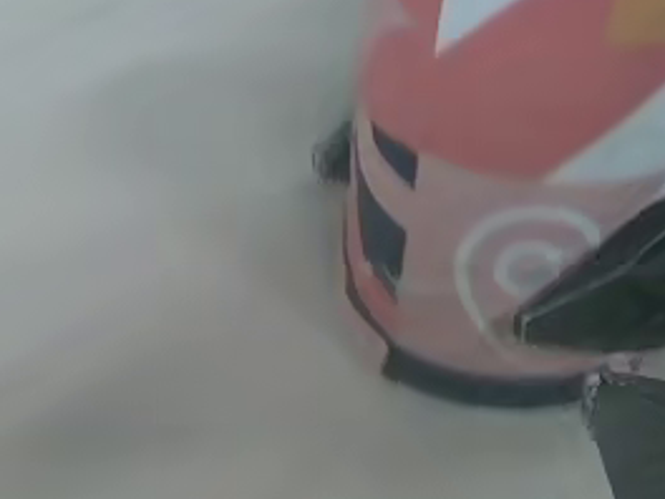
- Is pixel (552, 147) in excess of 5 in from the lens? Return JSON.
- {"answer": true}
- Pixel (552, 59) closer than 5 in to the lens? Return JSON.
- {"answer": false}
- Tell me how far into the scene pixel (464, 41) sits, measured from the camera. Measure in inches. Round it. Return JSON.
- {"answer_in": 7}
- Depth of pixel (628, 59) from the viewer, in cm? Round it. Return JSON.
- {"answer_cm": 17}
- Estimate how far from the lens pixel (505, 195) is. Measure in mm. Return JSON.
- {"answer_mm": 179}
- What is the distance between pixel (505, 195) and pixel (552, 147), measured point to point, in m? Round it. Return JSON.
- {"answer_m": 0.01}
